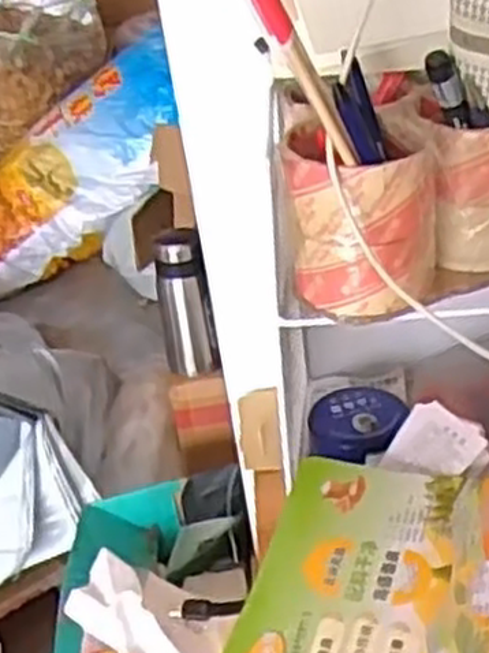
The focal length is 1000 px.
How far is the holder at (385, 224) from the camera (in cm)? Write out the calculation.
Edges: (317, 123), (317, 310)
Actual span ≈ 10.4 cm
Apparent span = 310 - 123 = 187 px
Distance from the camera = focal length * actual span / apparent span = 1000 * 10.4 / 187 = 55.6 cm
